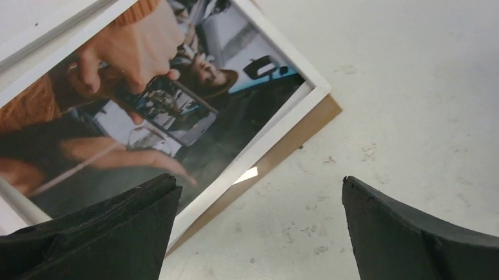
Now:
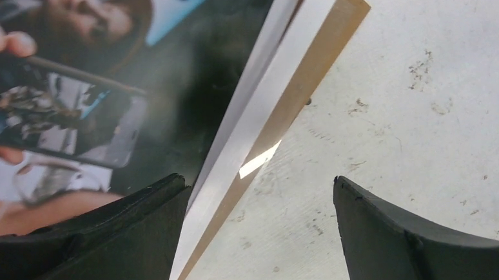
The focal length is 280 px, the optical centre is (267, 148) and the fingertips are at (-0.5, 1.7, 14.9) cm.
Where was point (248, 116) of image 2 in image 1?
[263, 140]
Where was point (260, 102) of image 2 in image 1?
[271, 135]
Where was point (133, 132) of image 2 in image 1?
[203, 129]
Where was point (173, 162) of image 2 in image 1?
[215, 152]
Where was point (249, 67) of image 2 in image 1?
[273, 118]
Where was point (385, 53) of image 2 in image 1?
[349, 136]
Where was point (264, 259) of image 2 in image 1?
[247, 246]
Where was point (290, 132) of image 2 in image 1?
[286, 161]
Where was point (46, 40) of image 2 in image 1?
[184, 76]
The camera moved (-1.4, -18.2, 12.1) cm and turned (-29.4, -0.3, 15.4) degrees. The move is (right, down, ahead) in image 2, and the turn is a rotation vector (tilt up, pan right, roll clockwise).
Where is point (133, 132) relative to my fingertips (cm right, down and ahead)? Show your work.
In image 1: (203, 129)
Lens distortion: small
Without the rotation = (203, 129) rotated by (29.4, 0.3, -15.4) degrees = (169, -11)
Shift in y = -11 - 132 = -143 px
Pixels from centre = -11 - 148 = -159 px
Depth = (focal length * move down - pixels from centre * move ahead) / shift = (280 * (-18.2) - (-159) * 12.1) / (-143) = (-5096 - (-1923.9)) / (-143) = -3172.1 / (-143) = 22.2 cm
Right of the camera = (x - centre x) * depth / focal length = (133 - 267) * 22.2 / 280 = -10.6 cm
Down from the camera = (y - centre y) * depth / focal length = (132 - 148) * 22.2 / 280 = -1.3 cm
Offset = (right, down, depth) - fingertips = (-10.6, -1.3, 22.2) - (-0.5, 1.7, 14.9) = (-10.1, -3.0, 7.3) cm
Between the fingers? no
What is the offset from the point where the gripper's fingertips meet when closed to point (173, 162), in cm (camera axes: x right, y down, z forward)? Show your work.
In image 1: (215, 152)
Lens distortion: small
Without the rotation = (215, 152) rotated by (29.4, 0.3, -15.4) degrees = (192, 14)
Shift in y = 14 - 162 = -148 px
Pixels from centre = 14 - 148 = -134 px
Depth = (focal length * move down - pixels from centre * move ahead) / shift = (280 * (-18.2) - (-134) * 12.1) / (-148) = (-5096 - (-1621.4)) / (-148) = -3474.6 / (-148) = 23.5 cm
Right of the camera = (x - centre x) * depth / focal length = (173 - 267) * 23.5 / 280 = -7.9 cm
Down from the camera = (y - centre y) * depth / focal length = (162 - 148) * 23.5 / 280 = 1.2 cm
Offset = (right, down, depth) - fingertips = (-7.9, 1.2, 23.5) - (-0.5, 1.7, 14.9) = (-7.4, -0.5, 8.6) cm
Between the fingers? no
